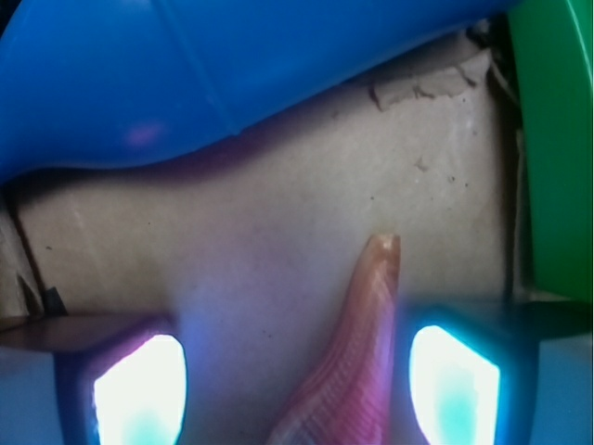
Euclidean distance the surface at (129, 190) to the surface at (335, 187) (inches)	2.2
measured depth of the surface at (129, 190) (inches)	3.2
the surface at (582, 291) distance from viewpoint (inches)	2.7
